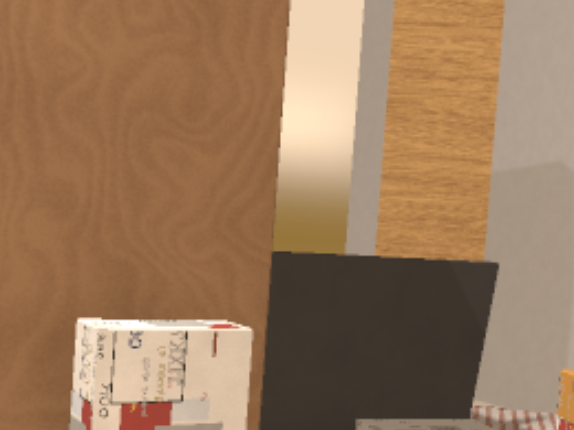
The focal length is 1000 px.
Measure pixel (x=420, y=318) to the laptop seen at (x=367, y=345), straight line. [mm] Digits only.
73
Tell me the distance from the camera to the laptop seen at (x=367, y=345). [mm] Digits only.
1045
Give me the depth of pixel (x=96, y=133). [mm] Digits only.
593
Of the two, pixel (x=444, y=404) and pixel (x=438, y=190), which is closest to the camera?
pixel (x=444, y=404)
